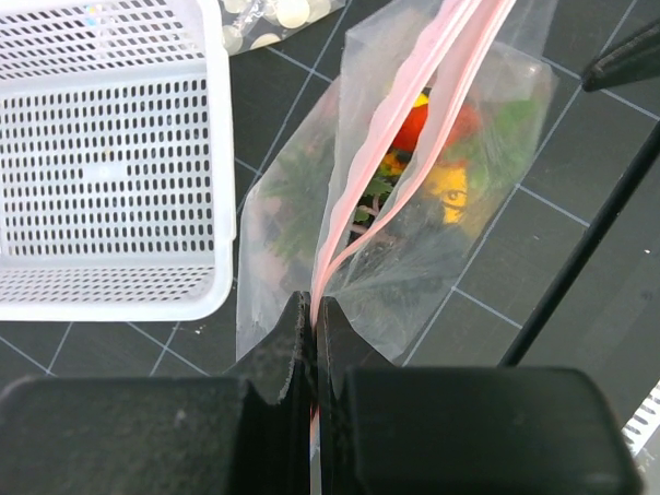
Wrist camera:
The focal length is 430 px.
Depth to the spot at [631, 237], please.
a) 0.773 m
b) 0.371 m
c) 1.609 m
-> b) 0.371 m
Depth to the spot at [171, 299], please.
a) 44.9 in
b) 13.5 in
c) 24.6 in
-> b) 13.5 in
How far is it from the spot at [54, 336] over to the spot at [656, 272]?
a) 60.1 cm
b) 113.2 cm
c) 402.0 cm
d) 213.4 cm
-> a) 60.1 cm
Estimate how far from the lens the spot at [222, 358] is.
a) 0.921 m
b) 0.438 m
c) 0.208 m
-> b) 0.438 m
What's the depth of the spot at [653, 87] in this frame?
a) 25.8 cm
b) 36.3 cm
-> b) 36.3 cm
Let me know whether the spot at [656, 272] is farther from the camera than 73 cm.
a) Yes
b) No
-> b) No
